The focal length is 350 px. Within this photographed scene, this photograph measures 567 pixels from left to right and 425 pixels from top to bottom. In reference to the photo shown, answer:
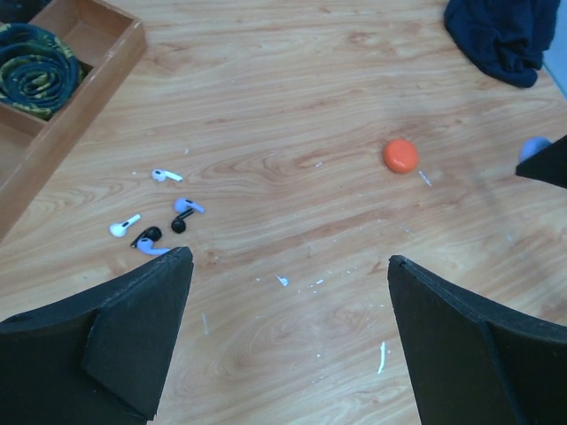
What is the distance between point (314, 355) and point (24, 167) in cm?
33.8

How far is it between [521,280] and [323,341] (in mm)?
293

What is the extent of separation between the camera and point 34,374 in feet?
0.199

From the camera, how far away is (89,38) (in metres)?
0.433

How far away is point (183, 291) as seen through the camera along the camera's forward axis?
0.463 feet

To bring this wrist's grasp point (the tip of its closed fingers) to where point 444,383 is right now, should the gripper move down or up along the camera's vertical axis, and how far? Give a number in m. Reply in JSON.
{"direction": "down", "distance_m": 0.027}

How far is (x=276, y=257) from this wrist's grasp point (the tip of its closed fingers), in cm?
24.5

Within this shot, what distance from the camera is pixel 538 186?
0.530 metres

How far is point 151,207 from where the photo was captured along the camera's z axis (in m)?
0.379

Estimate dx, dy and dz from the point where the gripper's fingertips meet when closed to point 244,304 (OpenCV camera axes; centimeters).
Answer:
(-4.7, 7.5, 21.6)

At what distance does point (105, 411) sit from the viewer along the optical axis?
84 mm

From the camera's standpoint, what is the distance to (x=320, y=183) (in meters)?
0.440

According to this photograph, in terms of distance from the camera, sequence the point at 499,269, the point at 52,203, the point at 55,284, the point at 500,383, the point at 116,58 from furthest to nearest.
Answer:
1. the point at 499,269
2. the point at 116,58
3. the point at 52,203
4. the point at 55,284
5. the point at 500,383

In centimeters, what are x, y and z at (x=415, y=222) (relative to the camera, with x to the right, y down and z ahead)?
(16.6, 0.9, 45.3)

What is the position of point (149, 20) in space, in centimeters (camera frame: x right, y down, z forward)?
(-19.2, -26.7, 46.9)

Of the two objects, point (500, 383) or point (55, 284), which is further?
point (55, 284)

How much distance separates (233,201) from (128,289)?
1.019 feet

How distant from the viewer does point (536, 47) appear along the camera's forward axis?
1.947 ft

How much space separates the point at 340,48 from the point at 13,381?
1.880 ft

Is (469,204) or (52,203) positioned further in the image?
(469,204)

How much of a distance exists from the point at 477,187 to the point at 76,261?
51.8 cm

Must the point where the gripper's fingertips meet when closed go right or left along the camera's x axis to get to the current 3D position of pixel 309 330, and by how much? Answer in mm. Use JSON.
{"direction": "right", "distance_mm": 23}

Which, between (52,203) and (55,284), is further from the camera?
(52,203)

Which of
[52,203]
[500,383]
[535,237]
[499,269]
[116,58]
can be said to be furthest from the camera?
[535,237]

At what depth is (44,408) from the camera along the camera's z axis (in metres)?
0.067

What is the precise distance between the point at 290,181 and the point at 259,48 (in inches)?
8.49

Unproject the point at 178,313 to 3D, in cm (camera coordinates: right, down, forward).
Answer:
(-4.3, 3.8, 13.4)
